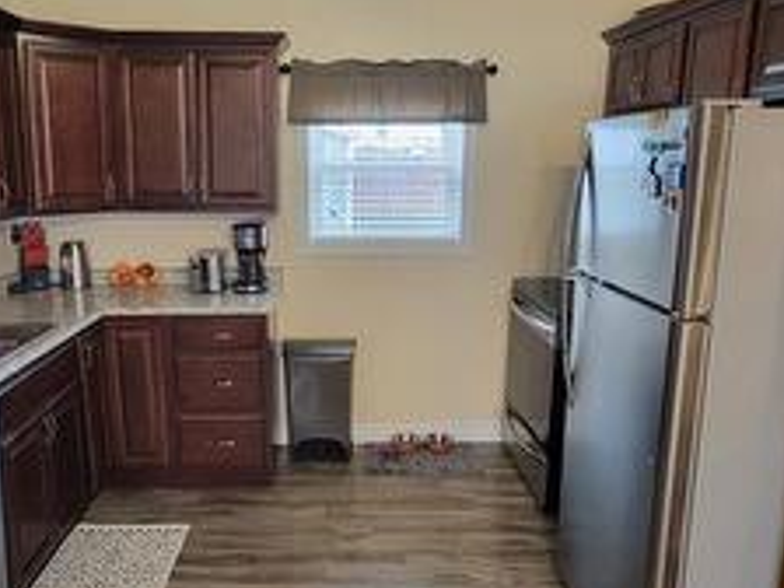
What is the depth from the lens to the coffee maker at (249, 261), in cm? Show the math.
Edge pixels: (249, 220), (249, 293)
Actual size across the view ~ 36.8 cm
Size in pixels = 293 - 220 = 73 px
Focal length ~ 770 px
Depth = focal length * actual size / size in pixels = 770 * 36.8 / 73 = 388.2 cm
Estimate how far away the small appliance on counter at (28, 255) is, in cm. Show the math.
Edge pixels: (29, 219), (32, 291)
Actual size across the view ~ 35.9 cm
Size in pixels = sqrt((32 - 29)**2 + (291 - 219)**2) = 72 px
Depth = focal length * actual size / size in pixels = 770 * 35.9 / 72 = 383.9 cm
